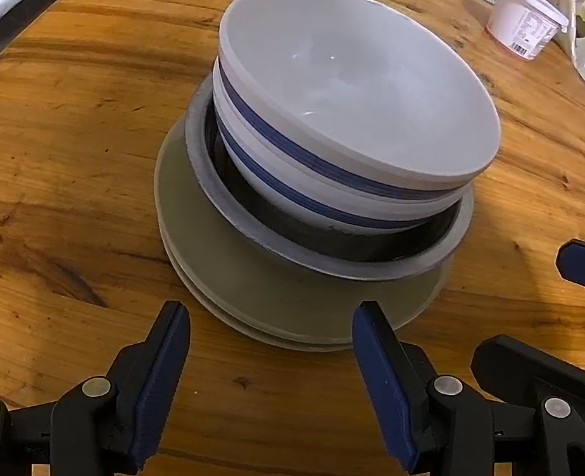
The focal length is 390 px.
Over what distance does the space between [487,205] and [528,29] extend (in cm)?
34.4

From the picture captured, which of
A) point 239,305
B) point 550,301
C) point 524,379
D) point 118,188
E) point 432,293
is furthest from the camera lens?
point 550,301

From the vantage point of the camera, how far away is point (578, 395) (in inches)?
2.95

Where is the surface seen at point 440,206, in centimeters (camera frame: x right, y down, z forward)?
(4.9, -1.0, 12.3)

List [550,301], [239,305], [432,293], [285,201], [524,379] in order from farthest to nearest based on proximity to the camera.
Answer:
[550,301] → [432,293] → [239,305] → [285,201] → [524,379]

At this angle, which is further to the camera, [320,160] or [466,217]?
[466,217]

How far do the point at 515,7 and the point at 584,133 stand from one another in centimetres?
18.8

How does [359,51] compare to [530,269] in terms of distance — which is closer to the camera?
[359,51]

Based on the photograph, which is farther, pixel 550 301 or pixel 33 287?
pixel 550 301

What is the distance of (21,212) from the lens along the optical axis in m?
0.168

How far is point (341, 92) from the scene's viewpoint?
144mm

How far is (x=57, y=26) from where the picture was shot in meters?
0.247

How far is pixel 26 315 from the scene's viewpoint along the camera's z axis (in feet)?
0.476

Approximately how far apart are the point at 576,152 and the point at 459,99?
327mm

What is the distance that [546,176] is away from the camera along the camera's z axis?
11.73 inches

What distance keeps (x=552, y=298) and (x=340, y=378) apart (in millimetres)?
172

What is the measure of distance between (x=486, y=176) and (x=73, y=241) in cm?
28.0

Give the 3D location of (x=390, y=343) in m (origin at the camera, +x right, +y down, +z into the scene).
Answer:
(0.026, 0.028, 0.097)

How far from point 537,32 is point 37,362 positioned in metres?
0.611

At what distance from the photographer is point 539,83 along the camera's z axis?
41.5 centimetres

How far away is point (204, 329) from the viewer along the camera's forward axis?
16.6 cm

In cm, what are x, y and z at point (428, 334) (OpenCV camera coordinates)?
(7.2, 5.1, 19.2)

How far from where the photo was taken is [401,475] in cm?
15.2
